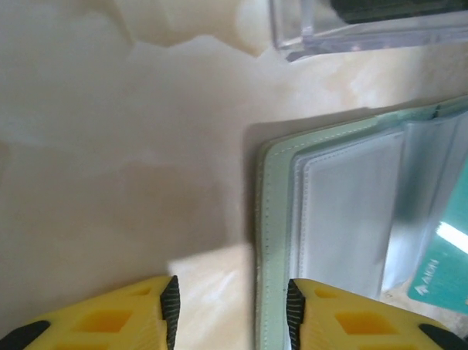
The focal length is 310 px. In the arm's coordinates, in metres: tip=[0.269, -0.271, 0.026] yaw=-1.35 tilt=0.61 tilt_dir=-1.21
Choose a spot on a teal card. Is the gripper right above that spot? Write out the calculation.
Teal card: pixel (452, 264)
Where the gripper would land: (213, 271)
Offset right in the image ≈ 0.094 m
Offset up in the image ≈ -0.012 m (measured in the arm's xy plane; from this camera angle, the point appears above the landing spot)
Image right, in the arm's axes = (cos(yaw), sin(yaw)) = (cos(-1.35), sin(-1.35)) = (0.219, -0.976)
Image up, in the arm's axes = (-sin(yaw), cos(yaw)) = (0.976, 0.219)
Move = offset right * image right + offset up * image up = 0.094 * (0.219, -0.976) + (-0.012) * (0.976, 0.219) = (0.009, -0.094) m
Target = tip + move = (0.269, -0.271) + (0.009, -0.094) = (0.278, -0.365) m
Length of the move = sqrt(0.009^2 + (-0.094)^2) = 0.094 m
Lined up (within 0.02 m)? 0.094 >= 0.02, so no
